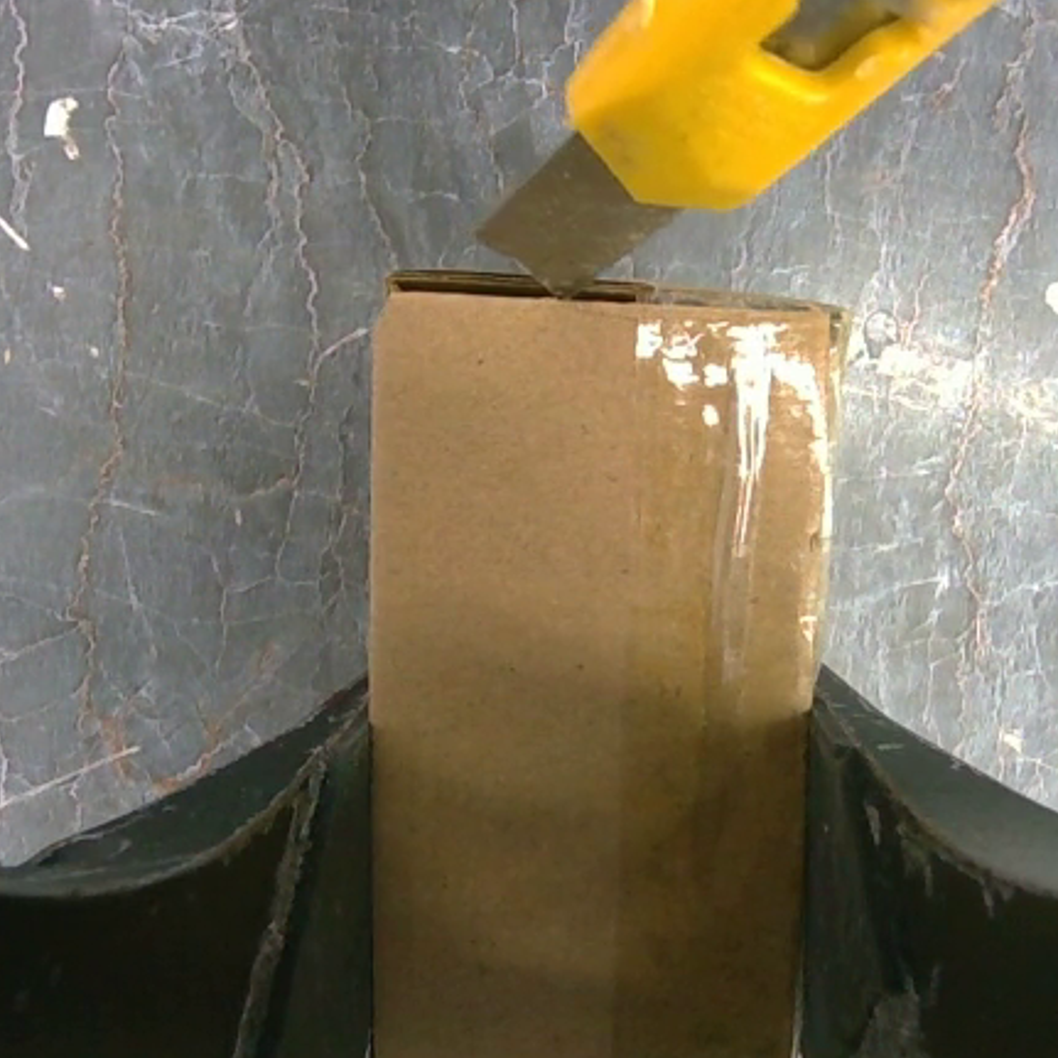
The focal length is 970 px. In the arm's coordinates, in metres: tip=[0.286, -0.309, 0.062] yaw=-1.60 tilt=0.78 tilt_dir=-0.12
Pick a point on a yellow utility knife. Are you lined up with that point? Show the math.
Yellow utility knife: pixel (769, 55)
Going straight down, the gripper lands at: (594, 670)
Gap right in the picture: about 0.008 m
Gap up in the picture: about 0.062 m
Picture right, in the arm's axes = (cos(yaw), sin(yaw)) = (cos(-1.60), sin(-1.60)) = (-0.029, -1.000)
Picture up, in the arm's axes = (-sin(yaw), cos(yaw)) = (1.000, -0.029)
Move = gap right * picture right + gap up * picture up = 0.008 * (-0.029, -1.000) + 0.062 * (1.000, -0.029) = (0.062, -0.010) m
New position = tip + move = (0.286, -0.309) + (0.062, -0.010) = (0.348, -0.319) m
Length of the move = sqrt(0.062^2 + (-0.010)^2) = 0.063 m
Lined up (within 0.02 m)? 0.063 >= 0.02, so no
